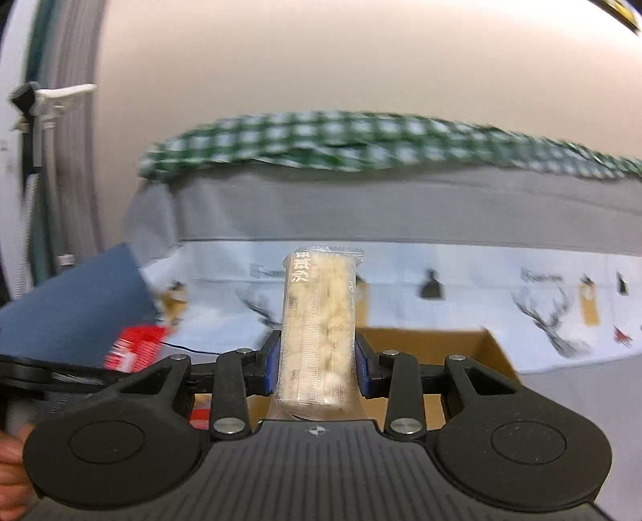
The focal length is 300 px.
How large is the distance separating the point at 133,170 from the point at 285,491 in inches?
42.68

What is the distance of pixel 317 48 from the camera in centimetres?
65.8

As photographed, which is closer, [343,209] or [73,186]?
[343,209]

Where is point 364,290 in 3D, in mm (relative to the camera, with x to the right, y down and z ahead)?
(97, 45, 627)

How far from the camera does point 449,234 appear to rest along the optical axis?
606 mm

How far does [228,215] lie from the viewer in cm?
64.8

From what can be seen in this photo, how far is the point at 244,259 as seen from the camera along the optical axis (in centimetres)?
64.8

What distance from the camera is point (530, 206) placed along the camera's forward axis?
1.873 ft

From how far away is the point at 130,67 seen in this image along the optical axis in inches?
28.32

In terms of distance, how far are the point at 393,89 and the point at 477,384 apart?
78.2cm

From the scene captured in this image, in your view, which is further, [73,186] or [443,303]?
[73,186]

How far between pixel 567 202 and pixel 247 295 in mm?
830

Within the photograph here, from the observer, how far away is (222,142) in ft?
2.044

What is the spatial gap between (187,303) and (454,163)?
68.8cm

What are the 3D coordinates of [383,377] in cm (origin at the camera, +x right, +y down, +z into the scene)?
(2.2, 3.6, 9.3)

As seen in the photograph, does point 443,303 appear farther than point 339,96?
No

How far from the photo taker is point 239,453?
1.86 inches
